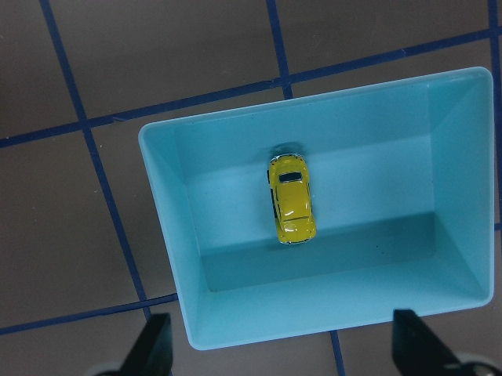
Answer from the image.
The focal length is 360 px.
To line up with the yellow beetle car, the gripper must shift right.
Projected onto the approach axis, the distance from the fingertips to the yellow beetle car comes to 26.0 cm.
